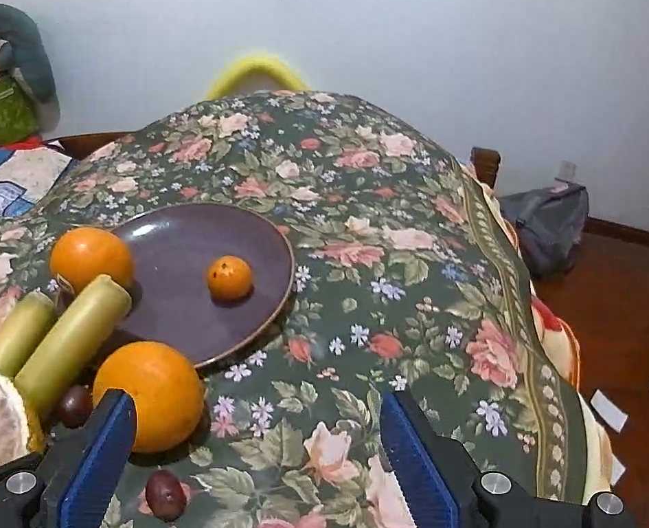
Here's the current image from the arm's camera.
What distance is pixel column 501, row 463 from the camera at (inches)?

~9.1 in

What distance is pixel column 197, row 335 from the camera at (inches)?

~11.1 in

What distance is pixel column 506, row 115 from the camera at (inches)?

~56.7 in

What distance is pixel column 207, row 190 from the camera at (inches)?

~21.4 in

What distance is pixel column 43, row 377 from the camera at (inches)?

~8.1 in

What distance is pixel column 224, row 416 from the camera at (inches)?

~9.1 in

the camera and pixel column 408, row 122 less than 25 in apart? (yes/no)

no

